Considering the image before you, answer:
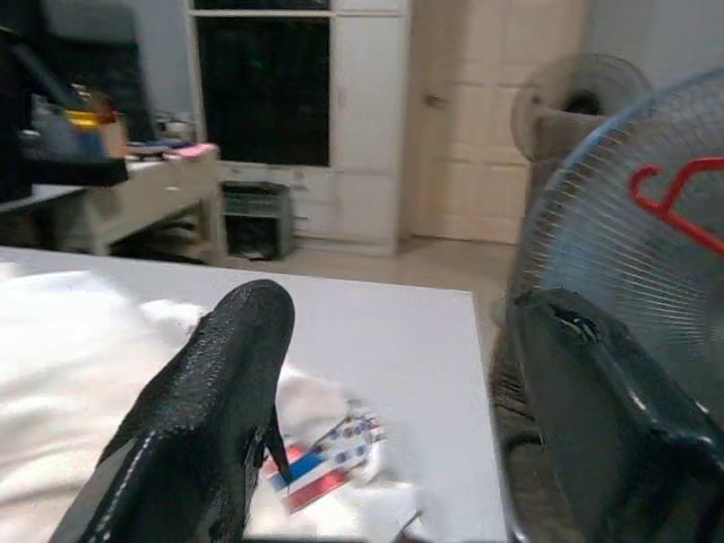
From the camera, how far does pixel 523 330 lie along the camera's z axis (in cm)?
9.7

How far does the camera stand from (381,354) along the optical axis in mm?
386

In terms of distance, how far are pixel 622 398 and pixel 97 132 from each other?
3.744 ft

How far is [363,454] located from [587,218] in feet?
1.019

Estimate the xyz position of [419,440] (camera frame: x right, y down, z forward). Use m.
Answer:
(0.035, 0.107, 0.293)

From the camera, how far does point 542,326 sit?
87mm

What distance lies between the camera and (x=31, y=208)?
800mm

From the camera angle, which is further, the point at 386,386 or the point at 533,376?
the point at 386,386

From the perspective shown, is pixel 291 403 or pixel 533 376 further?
pixel 291 403

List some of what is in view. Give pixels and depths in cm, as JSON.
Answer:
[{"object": "white patterned garment", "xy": [333, 455], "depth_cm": 22.1}]

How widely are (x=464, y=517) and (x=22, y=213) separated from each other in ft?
2.880

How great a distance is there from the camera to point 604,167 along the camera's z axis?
40.4 cm

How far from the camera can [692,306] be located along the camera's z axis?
419 mm

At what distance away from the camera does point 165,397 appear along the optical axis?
0.062 metres

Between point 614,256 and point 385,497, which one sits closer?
point 385,497

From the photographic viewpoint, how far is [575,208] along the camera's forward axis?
0.421 m

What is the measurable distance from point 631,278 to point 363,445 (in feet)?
1.051

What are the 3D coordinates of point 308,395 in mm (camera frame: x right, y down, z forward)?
(-28, 62, 230)
